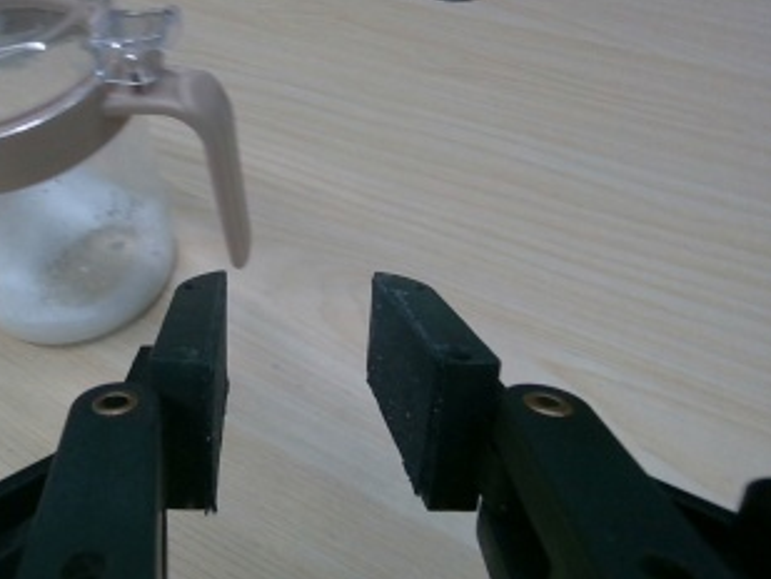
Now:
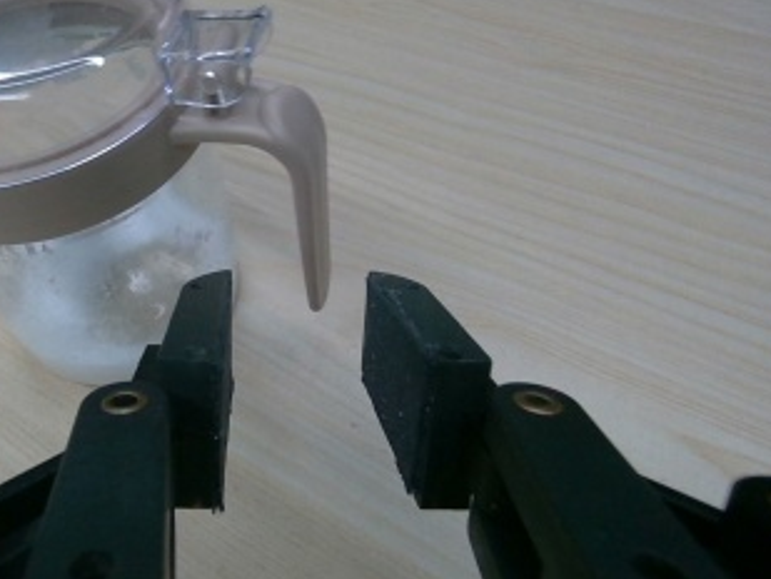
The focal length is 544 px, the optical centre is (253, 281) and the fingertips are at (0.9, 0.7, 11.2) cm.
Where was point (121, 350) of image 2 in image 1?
[70, 311]
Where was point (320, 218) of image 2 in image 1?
[234, 181]
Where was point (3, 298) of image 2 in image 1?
out of view
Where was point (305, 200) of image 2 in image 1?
[219, 164]
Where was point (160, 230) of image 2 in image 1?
[100, 193]
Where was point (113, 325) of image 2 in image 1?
[63, 292]
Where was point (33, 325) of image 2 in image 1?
out of view
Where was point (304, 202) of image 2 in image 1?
[218, 166]
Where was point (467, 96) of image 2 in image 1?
[376, 96]
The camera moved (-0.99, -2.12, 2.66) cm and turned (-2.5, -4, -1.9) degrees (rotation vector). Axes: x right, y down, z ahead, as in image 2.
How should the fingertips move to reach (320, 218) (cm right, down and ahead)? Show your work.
Same point in image 1: (234, 181)
Lens distortion: small
With the camera's turn undone = (234, 181) rotated by (2.5, 4, 1.9) degrees = (276, 156)
Parallax in y = 156 - 218 = -62 px
Pixels from centre = 156 - 281 = -125 px
Depth = (focal length · move down - pixels from centre · move ahead) / parallax = (544 · (-2.12) - (-125) · 2.66) / (-62) = (-1153.28 - (-332.5)) / (-62) = -820.78 / (-62) = 13.2 cm
Right of the camera = (x - centre x) · depth / focal length = (320 - 253) · 13.2 / 544 = 1.6 cm
Down from the camera = (y - centre y) · depth / focal length = (218 - 281) · 13.2 / 544 = -1.5 cm
Offset = (right, down, depth) - fingertips = (1.6, -1.5, 13.2) - (0.9, 0.7, 11.2) = (0.7, -2.2, 2.0) cm
Between the fingers? no
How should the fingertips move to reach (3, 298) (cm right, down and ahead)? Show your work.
Same point in image 1: out of view, so can't triangulate
Depth by eye ≈ 13.7 cm
Right of the camera = (x - centre x) · depth / focal length = (3 - 253) · 13.7 / 544 = -6.3 cm
Down from the camera = (y - centre y) · depth / focal length = (298 - 281) · 13.7 / 544 = 0.4 cm
Offset = (right, down, depth) - fingertips = (-6.3, 0.4, 13.7) - (0.9, 0.7, 11.2) = (-7.2, -0.3, 2.5) cm
Between the fingers? no
